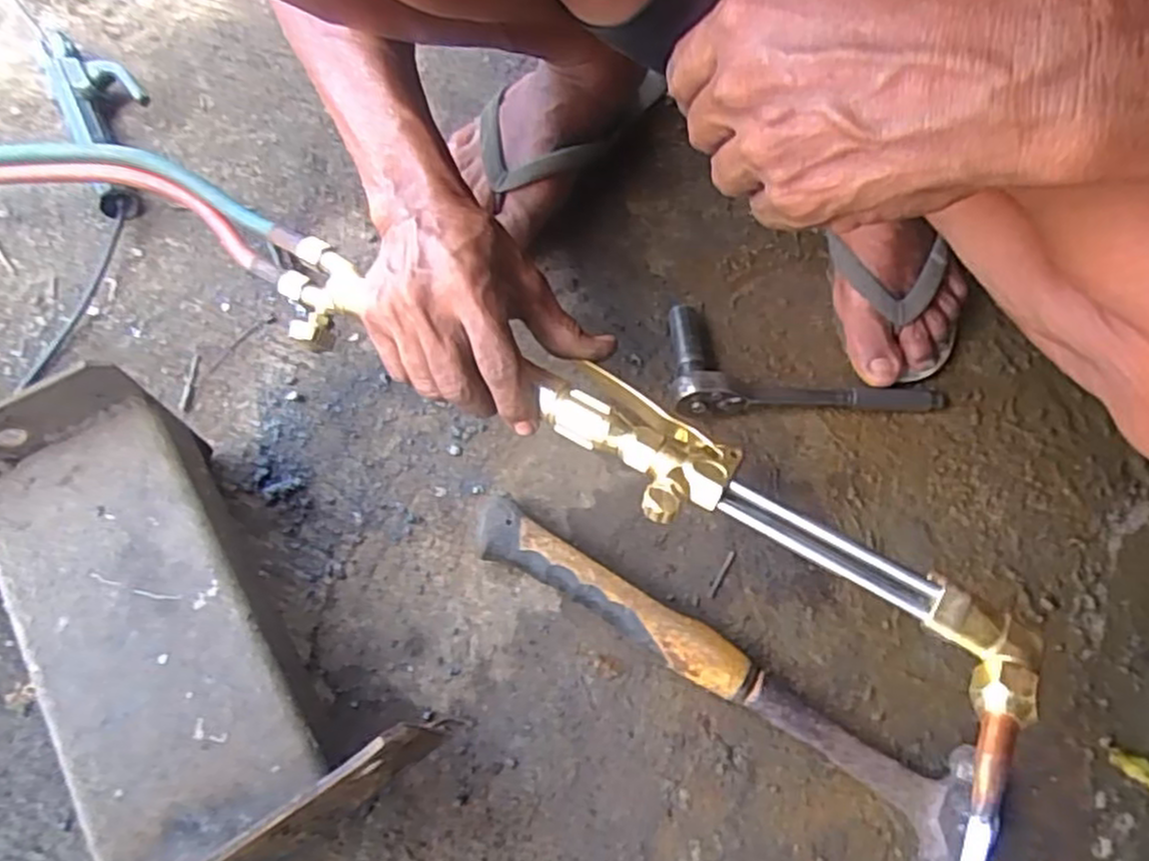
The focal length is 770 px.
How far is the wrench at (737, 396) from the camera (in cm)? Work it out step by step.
Opposite edges: (667, 315), (943, 408)
Real span parallel to the image plane ≈ 20.5 cm
Span in pixels = √((943 - 667)² + (408 - 315)²) = 291 px
Depth = focal length × real span / span in pixels = 770 × 20.5 / 291 = 54.2 cm
